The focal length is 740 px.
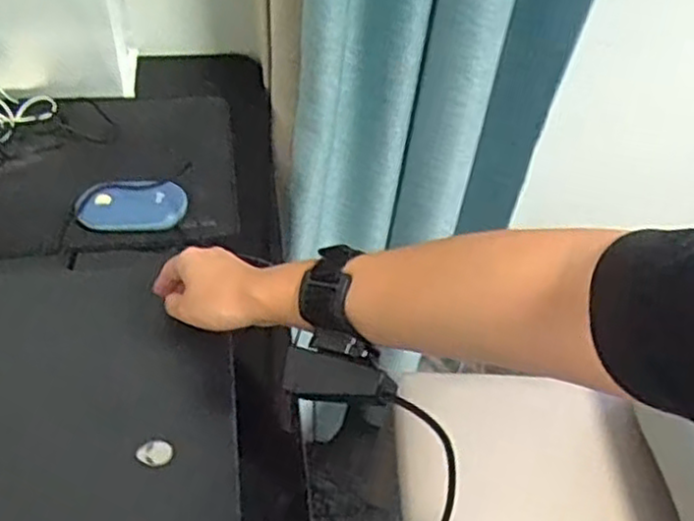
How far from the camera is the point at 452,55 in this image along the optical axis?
77.1cm

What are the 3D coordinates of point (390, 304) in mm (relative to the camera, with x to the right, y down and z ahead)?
(25, 25, 424)

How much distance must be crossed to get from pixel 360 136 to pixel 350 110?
0.129ft

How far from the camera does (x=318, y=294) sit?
0.47 metres

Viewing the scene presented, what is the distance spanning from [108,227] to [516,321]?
1.503 ft

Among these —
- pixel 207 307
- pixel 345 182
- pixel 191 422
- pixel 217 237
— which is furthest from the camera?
pixel 345 182

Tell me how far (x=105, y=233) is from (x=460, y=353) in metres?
0.42

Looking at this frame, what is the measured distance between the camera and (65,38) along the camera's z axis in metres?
0.82

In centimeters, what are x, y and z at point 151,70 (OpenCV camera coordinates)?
(-24.1, -23.5, 91.6)

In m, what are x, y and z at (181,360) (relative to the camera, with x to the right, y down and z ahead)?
(-0.144, 0.086, 0.642)

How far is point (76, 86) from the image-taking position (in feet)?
2.81

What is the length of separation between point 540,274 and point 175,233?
1.431 ft

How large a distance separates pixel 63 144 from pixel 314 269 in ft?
1.44

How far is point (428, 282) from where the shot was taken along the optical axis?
406mm

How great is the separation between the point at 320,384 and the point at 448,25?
442mm

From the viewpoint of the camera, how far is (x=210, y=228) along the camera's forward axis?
0.75 metres

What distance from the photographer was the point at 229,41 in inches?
37.38

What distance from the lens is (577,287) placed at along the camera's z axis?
0.38 m

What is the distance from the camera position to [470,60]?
0.77 m

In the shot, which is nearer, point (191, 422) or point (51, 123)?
point (191, 422)

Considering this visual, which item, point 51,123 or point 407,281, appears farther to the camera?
point 51,123

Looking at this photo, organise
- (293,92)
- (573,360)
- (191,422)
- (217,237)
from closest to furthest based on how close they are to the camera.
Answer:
(573,360) → (191,422) → (217,237) → (293,92)

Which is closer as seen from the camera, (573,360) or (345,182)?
(573,360)
